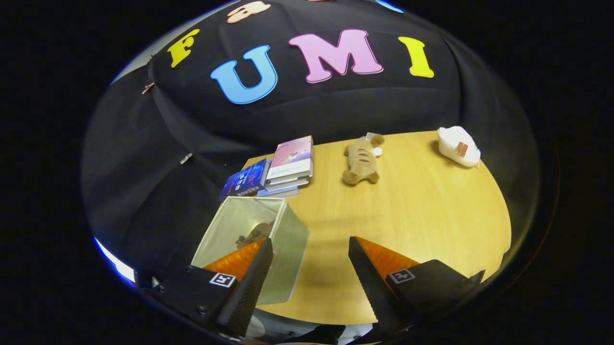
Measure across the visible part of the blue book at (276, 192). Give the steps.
True size: about 16.2 cm
Endpoints: (256, 195), (299, 190)
Apparent size = sqrt((299 - 256)^2 + (195 - 190)^2) = 43 px
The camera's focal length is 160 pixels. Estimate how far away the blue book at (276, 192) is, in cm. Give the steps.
Distance from the camera = focal length * true size / apparent size = 160 * 16.2 / 43 = 60.3 cm
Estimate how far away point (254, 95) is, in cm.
61.3
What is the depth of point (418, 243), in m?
0.293
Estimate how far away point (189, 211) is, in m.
0.769
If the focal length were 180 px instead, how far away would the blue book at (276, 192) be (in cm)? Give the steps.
Distance from the camera = focal length * true size / apparent size = 180 * 16.2 / 43 = 67.8 cm
